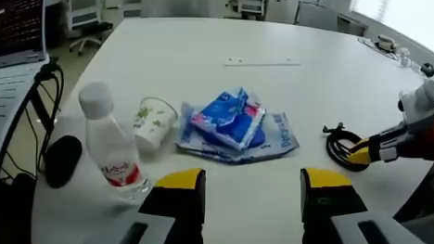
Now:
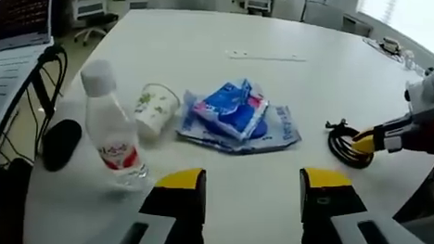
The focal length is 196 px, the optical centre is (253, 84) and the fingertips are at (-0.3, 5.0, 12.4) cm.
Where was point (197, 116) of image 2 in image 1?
[196, 128]
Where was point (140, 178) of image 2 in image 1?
[143, 192]
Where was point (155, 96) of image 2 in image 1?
[152, 110]
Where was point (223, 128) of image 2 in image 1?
[222, 139]
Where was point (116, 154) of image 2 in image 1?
[118, 172]
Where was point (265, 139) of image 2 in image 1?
[264, 148]
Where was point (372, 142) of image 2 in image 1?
[367, 154]
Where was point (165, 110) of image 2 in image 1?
[163, 124]
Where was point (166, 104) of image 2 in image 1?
[164, 117]
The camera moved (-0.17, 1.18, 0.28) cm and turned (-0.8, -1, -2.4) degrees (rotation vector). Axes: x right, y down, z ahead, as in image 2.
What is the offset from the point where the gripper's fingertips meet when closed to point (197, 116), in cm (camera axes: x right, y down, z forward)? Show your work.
Match in image 1: (196, 128)
Lens distortion: small
With the camera's turn undone = (196, 128) rotated by (0.8, 1, 2.4) degrees = (198, 123)
Shift in y = 123 - 116 = 7 px, too small to triangulate
Depth ≈ 32.9 cm
Right of the camera ≈ -9.6 cm
Down from the camera ≈ 5.5 cm
From the fingertips = (right, down, depth) - fingertips = (-9.6, 5.5, 32.9) - (-0.3, 5.0, 12.4) = (-9.3, 0.5, 20.5) cm
Between the fingers? no
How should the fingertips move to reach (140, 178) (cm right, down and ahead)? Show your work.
Match in image 1: (143, 192)
Lens distortion: too large to triangulate
Depth ≈ 20.3 cm
Right of the camera ≈ -14.7 cm
Down from the camera ≈ 12.2 cm
From the fingertips = (right, down, depth) - fingertips = (-14.7, 12.2, 20.3) - (-0.3, 5.0, 12.4) = (-14.4, 7.2, 7.9) cm
Between the fingers? no
